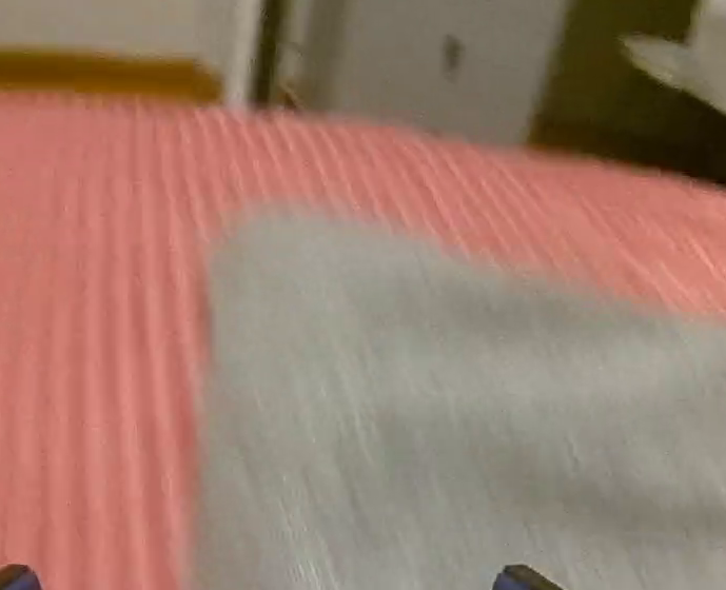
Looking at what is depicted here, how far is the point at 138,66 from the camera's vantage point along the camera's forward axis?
5.508 feet

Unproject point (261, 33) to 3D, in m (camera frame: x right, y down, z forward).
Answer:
(-0.180, -0.501, 1.429)

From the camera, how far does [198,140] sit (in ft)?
1.316

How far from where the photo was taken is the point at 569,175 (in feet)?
1.546

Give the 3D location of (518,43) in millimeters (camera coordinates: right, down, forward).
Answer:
(282, -444, 1321)

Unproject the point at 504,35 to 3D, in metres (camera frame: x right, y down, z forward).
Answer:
(0.254, -0.455, 1.311)

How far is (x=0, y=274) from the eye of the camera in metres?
0.282

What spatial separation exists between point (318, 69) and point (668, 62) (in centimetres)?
64.6

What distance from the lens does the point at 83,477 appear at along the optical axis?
0.217m

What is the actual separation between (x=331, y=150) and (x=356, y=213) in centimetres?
6.8

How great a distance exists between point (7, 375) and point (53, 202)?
11.3cm

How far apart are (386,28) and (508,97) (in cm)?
26.0

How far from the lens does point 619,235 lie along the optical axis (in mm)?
417

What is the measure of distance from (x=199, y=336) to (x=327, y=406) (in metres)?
0.058

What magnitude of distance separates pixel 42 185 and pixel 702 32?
3.959 ft

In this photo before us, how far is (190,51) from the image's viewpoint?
5.557ft

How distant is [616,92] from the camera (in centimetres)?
149.9

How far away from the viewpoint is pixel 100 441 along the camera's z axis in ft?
0.753
